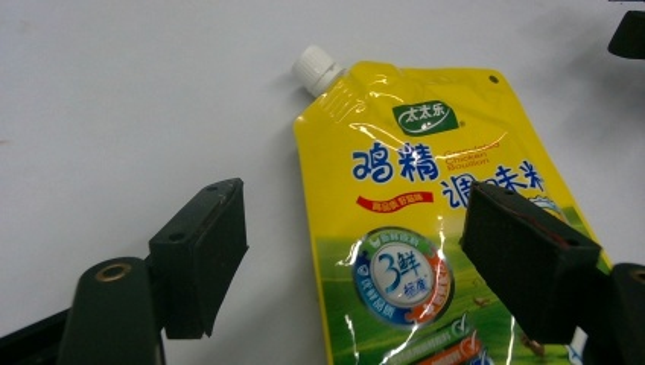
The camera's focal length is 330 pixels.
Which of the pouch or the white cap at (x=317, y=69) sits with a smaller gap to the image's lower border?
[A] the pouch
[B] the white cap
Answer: [A]
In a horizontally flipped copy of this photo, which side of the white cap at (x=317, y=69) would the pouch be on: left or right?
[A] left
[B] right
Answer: [A]
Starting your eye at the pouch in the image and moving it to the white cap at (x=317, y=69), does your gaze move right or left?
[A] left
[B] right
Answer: [A]
